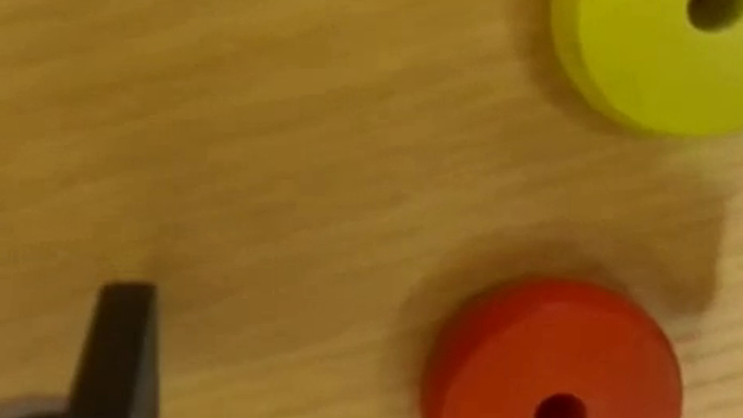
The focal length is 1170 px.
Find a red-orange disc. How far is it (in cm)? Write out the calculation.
Location: (546, 372)
Endpoints: (421, 398), (681, 398)
Span in pixels = 681 − 421 = 260 px
Physical span ≈ 3.7 cm
Depth = focal length × physical span / span in pixels = 1170 × 3.7 / 260 = 16.6 cm
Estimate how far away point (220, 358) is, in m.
0.17
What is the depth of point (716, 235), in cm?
17.0
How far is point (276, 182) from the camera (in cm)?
16.2
